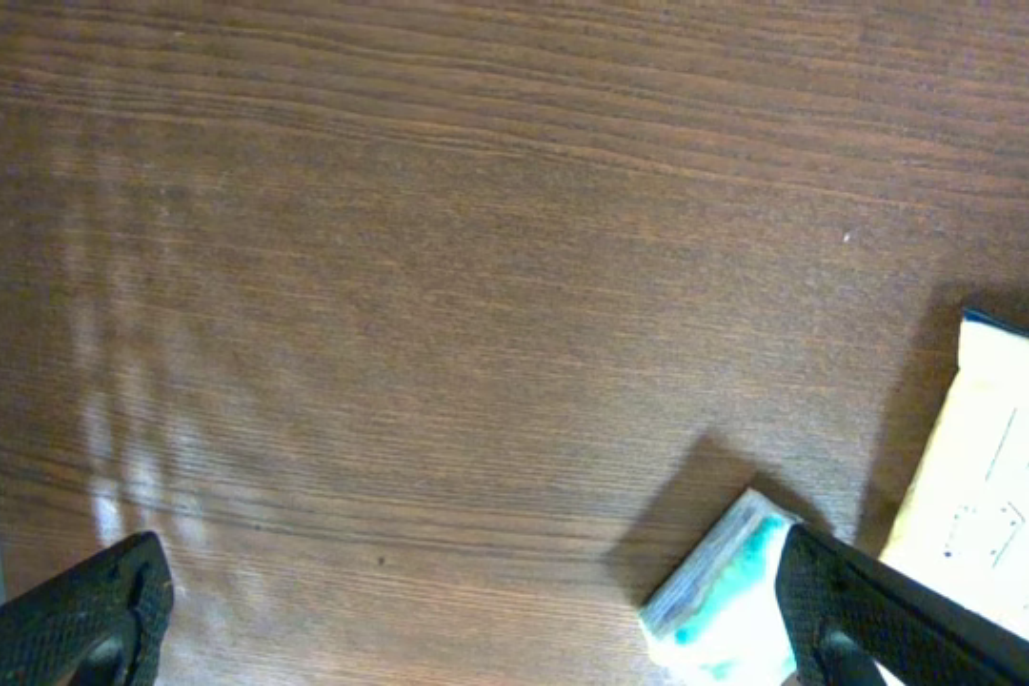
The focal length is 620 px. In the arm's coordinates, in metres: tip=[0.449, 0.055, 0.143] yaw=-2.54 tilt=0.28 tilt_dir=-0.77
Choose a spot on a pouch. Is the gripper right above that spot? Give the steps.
Pouch: pixel (1008, 477)
Where the gripper would land: (498, 359)
Error right in the picture ≈ 0.205 m
Error up in the picture ≈ -0.045 m
Picture right, in the arm's axes = (cos(yaw), sin(yaw)) = (cos(-2.54), sin(-2.54)) = (-0.824, -0.566)
Picture up, in the arm's axes = (-sin(yaw), cos(yaw)) = (0.566, -0.824)
Move = error right × picture right + error up × picture up = 0.205 × (-0.824, -0.566) + (-0.045) × (0.566, -0.824) = (-0.194, -0.079) m
Goal = tip + move = (0.449, 0.055) + (-0.194, -0.079) = (0.255, -0.024) m
Length of the move = √((-0.194)² + (-0.079)²) = 0.209 m
Lined up (within 0.02 m)? 0.209 ≥ 0.02, so no
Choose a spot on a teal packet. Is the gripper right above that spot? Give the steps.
Teal packet: pixel (725, 591)
Where the gripper would land: (498, 359)
Error right in the picture ≈ 0.090 m
Error up in the picture ≈ -0.087 m
Picture right, in the arm's axes = (cos(yaw), sin(yaw)) = (cos(-2.54), sin(-2.54)) = (-0.824, -0.566)
Picture up, in the arm's axes = (-sin(yaw), cos(yaw)) = (0.566, -0.824)
Move = error right × picture right + error up × picture up = 0.090 × (-0.824, -0.566) + (-0.087) × (0.566, -0.824) = (-0.123, 0.021) m
Goal = tip + move = (0.449, 0.055) + (-0.123, 0.021) = (0.326, 0.076) m
Length of the move = √((-0.123)² + 0.021²) = 0.125 m
Lined up (within 0.02 m)? 0.125 ≥ 0.02, so no
